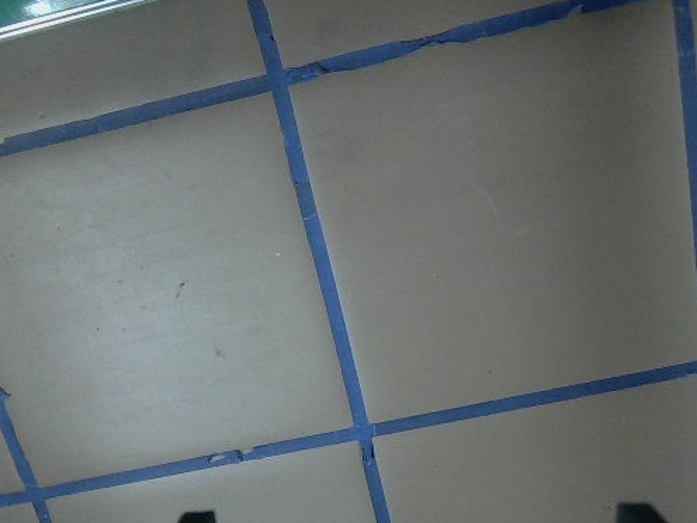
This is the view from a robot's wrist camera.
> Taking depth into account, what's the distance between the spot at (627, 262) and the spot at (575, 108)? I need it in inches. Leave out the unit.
4.1
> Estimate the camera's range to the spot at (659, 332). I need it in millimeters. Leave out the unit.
426
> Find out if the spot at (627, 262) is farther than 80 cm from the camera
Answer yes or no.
no
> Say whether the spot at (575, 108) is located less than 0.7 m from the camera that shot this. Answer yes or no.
yes
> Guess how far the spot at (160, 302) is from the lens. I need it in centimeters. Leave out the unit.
43.7
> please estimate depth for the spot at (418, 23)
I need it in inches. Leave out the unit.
15.2
